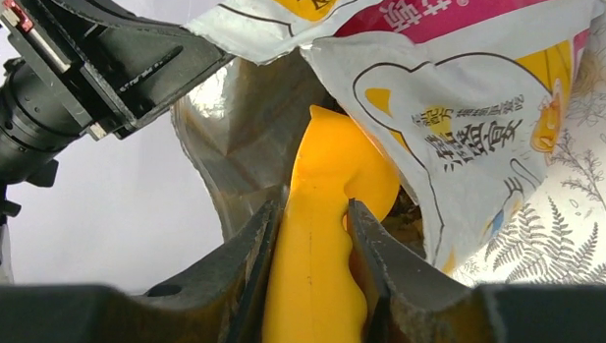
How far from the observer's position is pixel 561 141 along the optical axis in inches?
14.30

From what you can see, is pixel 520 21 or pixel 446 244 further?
pixel 520 21

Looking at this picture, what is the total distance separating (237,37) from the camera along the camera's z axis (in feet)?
0.76

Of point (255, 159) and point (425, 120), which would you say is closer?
point (425, 120)

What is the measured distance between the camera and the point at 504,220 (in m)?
0.24

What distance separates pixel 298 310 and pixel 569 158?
0.36m

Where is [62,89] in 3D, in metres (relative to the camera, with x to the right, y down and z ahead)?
(-0.143, -0.048, 0.253)

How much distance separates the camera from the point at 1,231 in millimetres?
338

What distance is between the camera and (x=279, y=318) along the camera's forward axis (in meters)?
0.09

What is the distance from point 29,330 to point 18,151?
1.026 feet

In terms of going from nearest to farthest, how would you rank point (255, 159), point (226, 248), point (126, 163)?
point (226, 248) < point (255, 159) < point (126, 163)

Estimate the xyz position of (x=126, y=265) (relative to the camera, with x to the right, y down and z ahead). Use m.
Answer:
(-0.337, 0.179, 0.826)

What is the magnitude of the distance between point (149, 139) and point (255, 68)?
50.5 cm

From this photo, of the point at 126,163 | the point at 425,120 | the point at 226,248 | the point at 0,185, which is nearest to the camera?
the point at 226,248

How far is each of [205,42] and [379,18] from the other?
0.11 meters

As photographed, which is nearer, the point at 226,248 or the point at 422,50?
the point at 226,248

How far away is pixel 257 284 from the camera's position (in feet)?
0.28

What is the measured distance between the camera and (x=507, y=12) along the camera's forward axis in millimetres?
258

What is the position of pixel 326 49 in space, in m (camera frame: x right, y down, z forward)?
(0.011, -0.056, 0.193)

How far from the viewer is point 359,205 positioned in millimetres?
132

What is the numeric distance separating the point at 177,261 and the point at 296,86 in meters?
0.69

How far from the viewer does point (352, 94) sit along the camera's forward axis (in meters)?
0.19

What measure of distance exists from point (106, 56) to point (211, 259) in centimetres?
22.0
